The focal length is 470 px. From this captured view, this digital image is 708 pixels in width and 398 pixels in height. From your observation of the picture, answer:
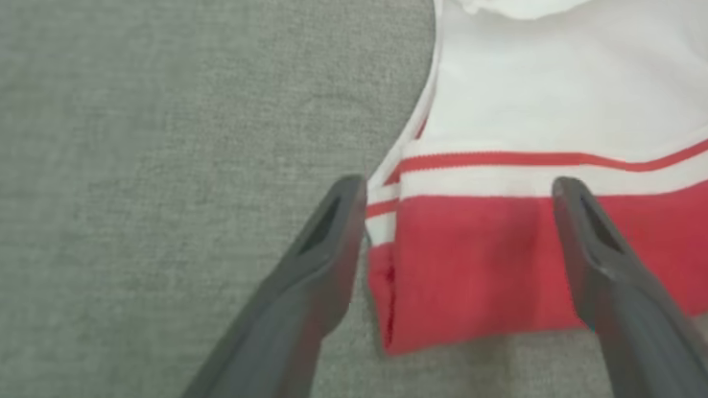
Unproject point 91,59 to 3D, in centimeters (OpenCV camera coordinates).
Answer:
(-7.7, -4.2, 15.1)

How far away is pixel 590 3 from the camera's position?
15.4 cm

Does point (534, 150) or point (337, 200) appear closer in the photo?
point (337, 200)

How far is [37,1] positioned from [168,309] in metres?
0.12

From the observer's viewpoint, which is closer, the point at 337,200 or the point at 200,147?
the point at 337,200

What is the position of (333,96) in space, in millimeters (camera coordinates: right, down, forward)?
(-6, -33, 153)

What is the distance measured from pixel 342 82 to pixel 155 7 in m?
0.07

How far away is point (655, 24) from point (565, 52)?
0.04 meters

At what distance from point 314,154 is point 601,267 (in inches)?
3.46

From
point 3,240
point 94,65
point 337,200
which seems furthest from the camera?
point 94,65

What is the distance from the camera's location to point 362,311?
11.9 cm

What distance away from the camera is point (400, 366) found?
0.370 ft

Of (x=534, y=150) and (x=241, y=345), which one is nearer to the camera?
(x=241, y=345)

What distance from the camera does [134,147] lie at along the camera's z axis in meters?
0.14

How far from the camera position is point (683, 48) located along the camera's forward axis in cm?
15.4

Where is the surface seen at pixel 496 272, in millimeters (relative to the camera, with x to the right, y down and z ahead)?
(38, 20, 121)

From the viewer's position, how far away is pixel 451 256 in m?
0.12

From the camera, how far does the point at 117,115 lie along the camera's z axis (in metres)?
0.14

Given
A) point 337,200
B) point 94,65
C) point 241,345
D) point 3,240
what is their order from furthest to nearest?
1. point 94,65
2. point 3,240
3. point 337,200
4. point 241,345

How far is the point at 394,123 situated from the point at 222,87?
0.177 feet

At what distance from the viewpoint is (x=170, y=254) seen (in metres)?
0.12

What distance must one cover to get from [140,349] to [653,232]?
140 mm

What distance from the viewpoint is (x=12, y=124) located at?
0.14 metres
